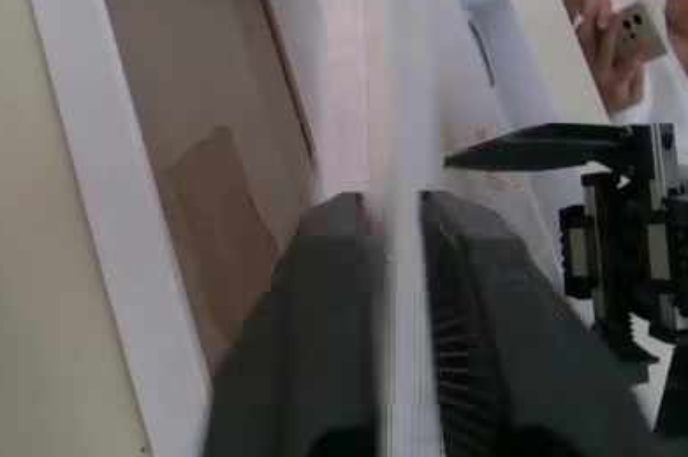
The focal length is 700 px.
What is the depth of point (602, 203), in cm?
26.6
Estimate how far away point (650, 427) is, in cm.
6.3
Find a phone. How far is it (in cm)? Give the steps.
Location: (637, 37)
Endpoints: (640, 4), (640, 58)
Size in the image = 58 - 4 = 54 px
Actual size ~ 6.8 cm
Distance from the camera = focal length * actual size / size in the image = 700 * 6.8 / 54 = 88.1 cm
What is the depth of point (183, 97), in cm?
19.0
